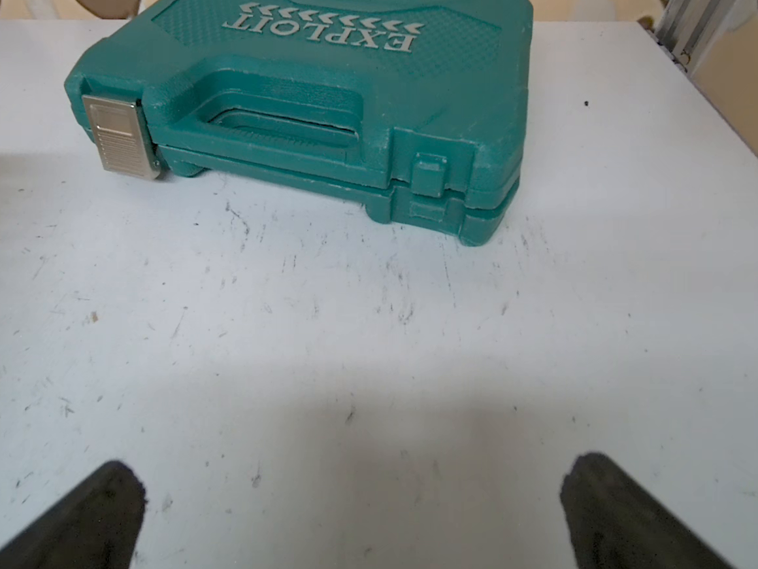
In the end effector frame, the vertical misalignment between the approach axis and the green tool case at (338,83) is 5.4 cm up.
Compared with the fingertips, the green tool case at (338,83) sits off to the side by 0.5 cm left.
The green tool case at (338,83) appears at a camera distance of 22.5 cm.
